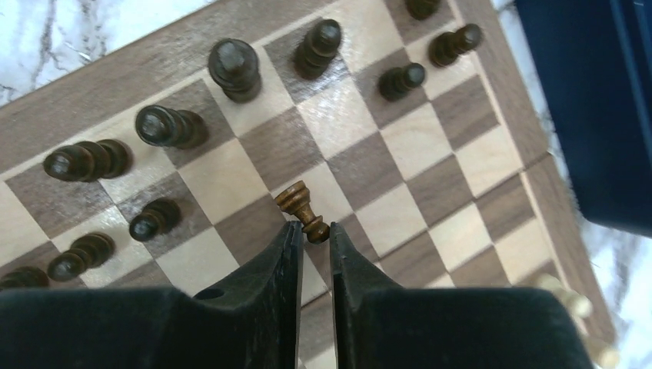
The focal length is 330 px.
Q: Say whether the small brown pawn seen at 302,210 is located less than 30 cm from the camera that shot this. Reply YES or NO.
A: YES
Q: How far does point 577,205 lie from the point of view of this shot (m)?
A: 0.226 m
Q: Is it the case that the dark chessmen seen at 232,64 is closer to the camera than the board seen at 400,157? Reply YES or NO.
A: YES
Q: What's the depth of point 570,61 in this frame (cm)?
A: 18.2 cm
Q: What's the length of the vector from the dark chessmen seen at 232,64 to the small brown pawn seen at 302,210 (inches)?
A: 2.6 in
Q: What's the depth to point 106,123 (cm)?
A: 14.2 cm
